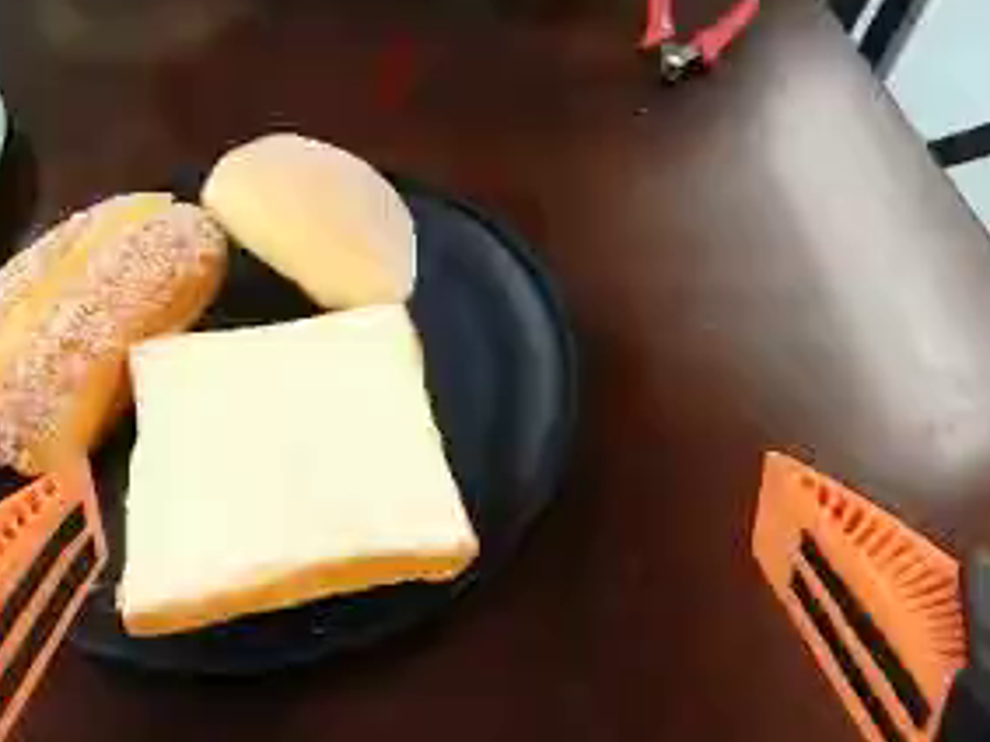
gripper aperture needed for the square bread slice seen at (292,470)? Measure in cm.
10.6 centimetres
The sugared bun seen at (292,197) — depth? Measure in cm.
35.6 centimetres
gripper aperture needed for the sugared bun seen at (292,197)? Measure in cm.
6.1 centimetres
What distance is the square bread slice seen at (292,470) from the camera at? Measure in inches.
11.2 inches
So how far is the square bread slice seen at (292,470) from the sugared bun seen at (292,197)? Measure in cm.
12.6 centimetres
